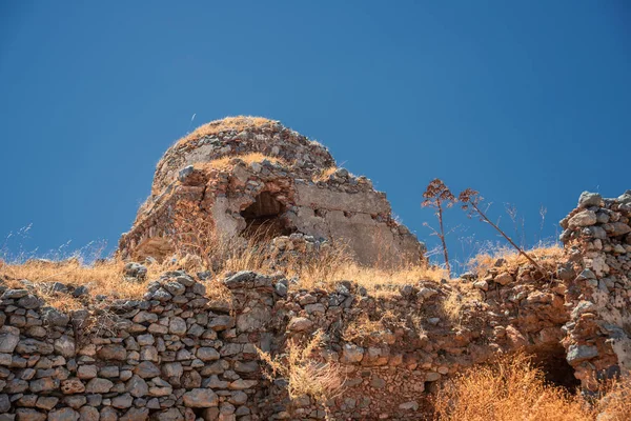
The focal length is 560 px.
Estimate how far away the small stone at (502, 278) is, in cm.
810.9
